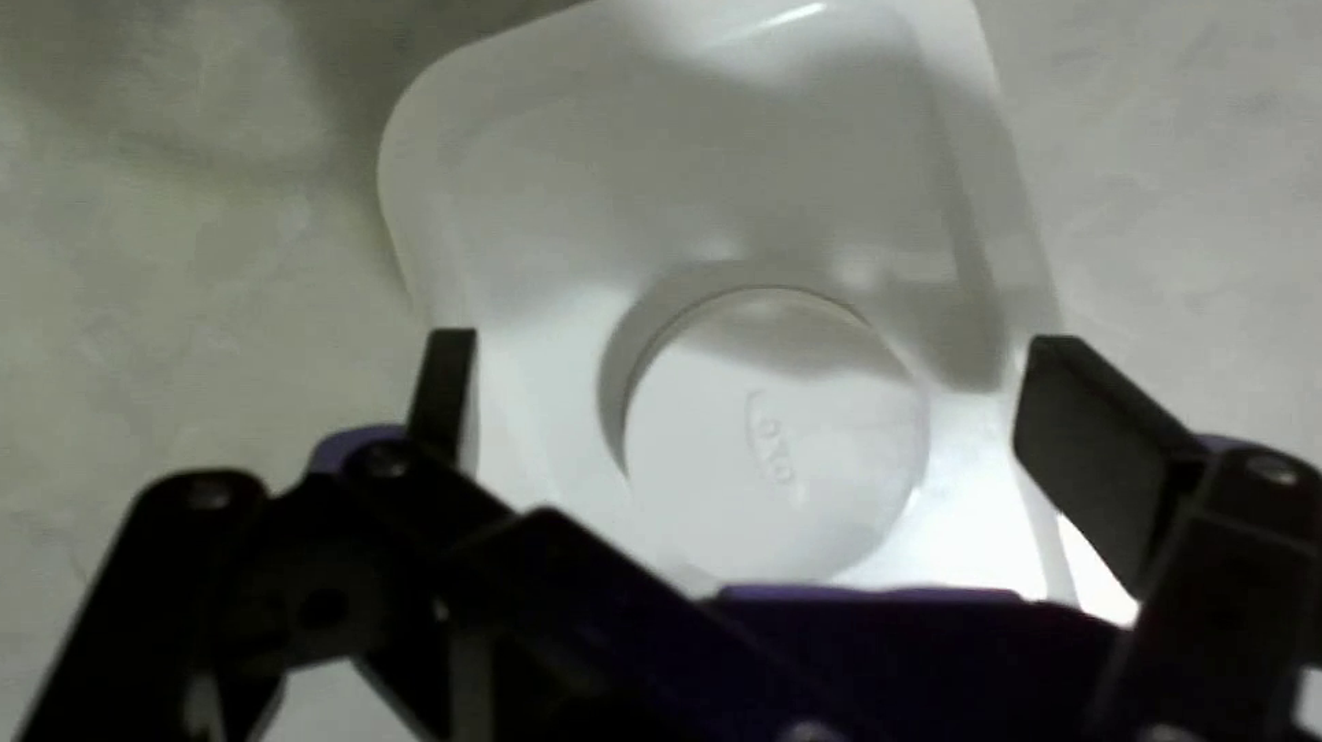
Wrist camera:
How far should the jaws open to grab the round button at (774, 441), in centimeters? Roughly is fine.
5 cm
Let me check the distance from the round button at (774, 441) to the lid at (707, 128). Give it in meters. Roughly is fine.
0.06 m
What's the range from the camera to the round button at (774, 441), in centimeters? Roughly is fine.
17 cm
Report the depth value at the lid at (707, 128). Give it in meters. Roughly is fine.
0.17 m
